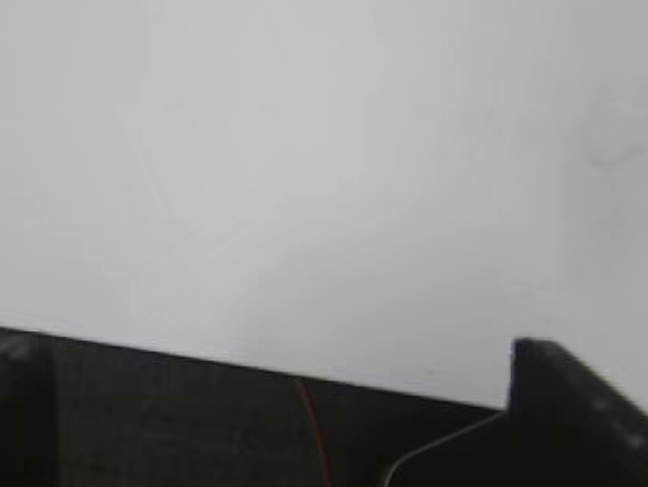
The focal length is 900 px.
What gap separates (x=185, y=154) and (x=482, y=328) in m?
0.111

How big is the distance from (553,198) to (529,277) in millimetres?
26

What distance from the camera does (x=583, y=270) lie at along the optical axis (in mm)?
296

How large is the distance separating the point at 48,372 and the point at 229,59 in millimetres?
199

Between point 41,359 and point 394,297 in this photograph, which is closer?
point 41,359

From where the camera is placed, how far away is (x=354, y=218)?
0.294 metres

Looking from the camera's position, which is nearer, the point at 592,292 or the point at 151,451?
the point at 592,292

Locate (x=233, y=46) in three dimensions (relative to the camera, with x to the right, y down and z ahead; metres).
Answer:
(-0.030, -0.066, 0.295)

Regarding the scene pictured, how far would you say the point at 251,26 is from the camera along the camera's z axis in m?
0.295

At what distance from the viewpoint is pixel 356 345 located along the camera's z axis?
29.3 centimetres

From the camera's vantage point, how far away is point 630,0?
11.74 inches

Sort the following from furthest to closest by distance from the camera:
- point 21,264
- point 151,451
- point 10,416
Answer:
1. point 151,451
2. point 21,264
3. point 10,416

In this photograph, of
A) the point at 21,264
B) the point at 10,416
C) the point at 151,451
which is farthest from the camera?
the point at 151,451

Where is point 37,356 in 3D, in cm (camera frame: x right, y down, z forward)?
(-3.5, 1.4, 10.9)

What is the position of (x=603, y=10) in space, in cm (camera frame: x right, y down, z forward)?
(9.1, -7.7, 29.8)

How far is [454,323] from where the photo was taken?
0.294 meters

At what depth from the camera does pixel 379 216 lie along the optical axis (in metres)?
0.295

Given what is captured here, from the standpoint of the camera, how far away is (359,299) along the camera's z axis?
0.963ft

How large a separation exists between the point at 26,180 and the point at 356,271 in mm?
113

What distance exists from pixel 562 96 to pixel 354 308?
97mm

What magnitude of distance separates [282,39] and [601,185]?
11.3 centimetres

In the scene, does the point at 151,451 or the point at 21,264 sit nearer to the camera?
the point at 21,264

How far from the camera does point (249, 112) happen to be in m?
0.295
